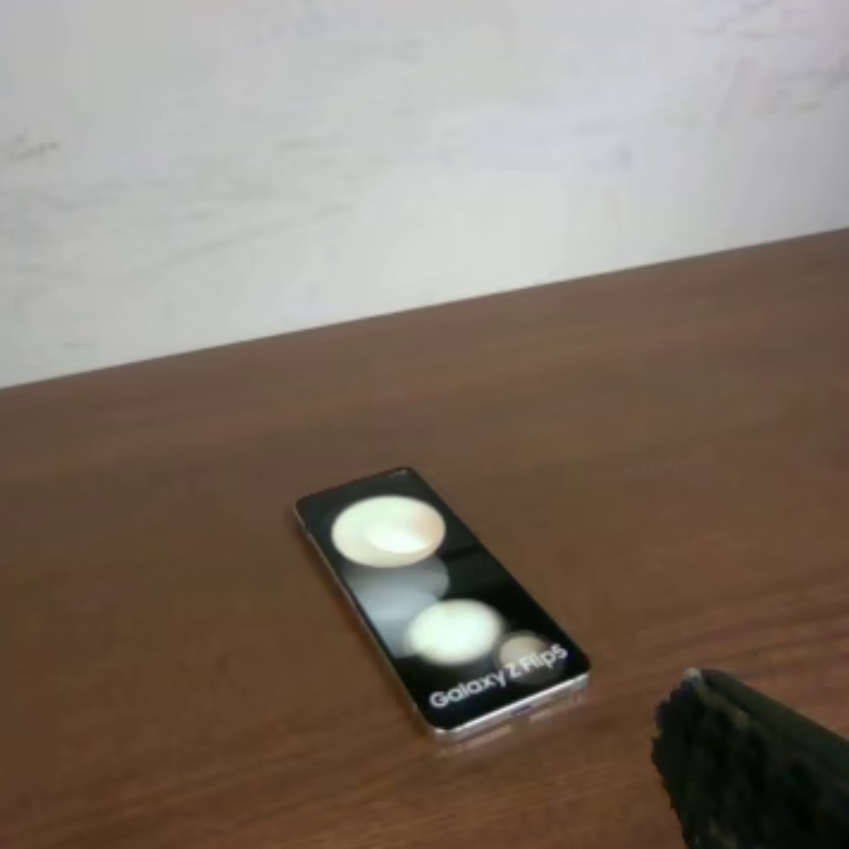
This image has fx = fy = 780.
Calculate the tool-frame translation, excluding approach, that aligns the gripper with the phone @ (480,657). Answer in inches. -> Go 2.6 in right and 5.8 in down.
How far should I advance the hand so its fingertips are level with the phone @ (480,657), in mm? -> 169 mm from the fingertips.
